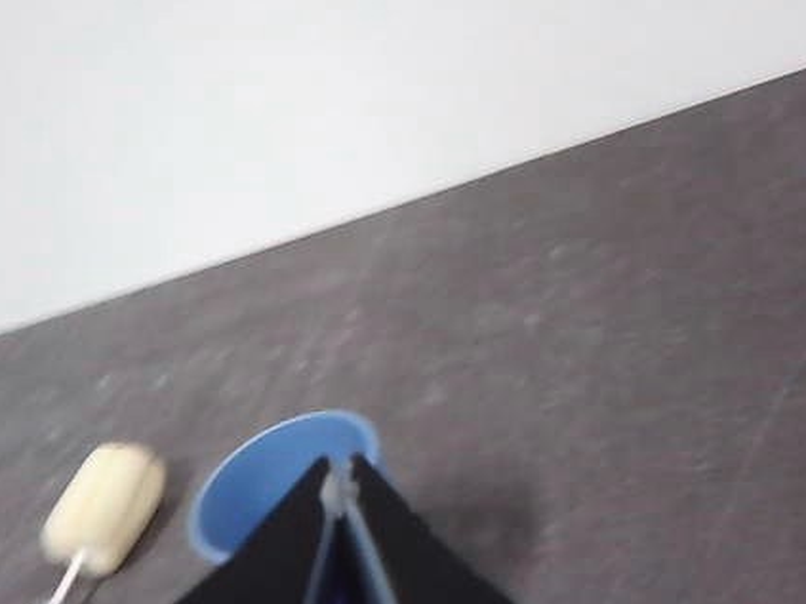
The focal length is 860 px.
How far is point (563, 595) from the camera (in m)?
0.369
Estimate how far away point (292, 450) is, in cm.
38.0
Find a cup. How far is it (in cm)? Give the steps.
Location: (269, 479)
Edge pixels: (187, 529), (368, 423)
Span in the image = sqrt((368 - 187)^2 + (529 - 423)^2) = 210 px
Physical span: about 8.5 cm
Distance = focal length * physical span / span in the image = 860 * 8.5 / 210 = 34.8 cm
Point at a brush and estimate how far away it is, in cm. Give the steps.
Location: (103, 511)
Edge pixels: (48, 521), (117, 567)
Span in the image = sqrt((117 - 48)^2 + (567 - 521)^2) = 83 px
Physical span: about 5.0 cm
Distance = focal length * physical span / span in the image = 860 * 5.0 / 83 = 51.8 cm
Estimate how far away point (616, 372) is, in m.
0.475
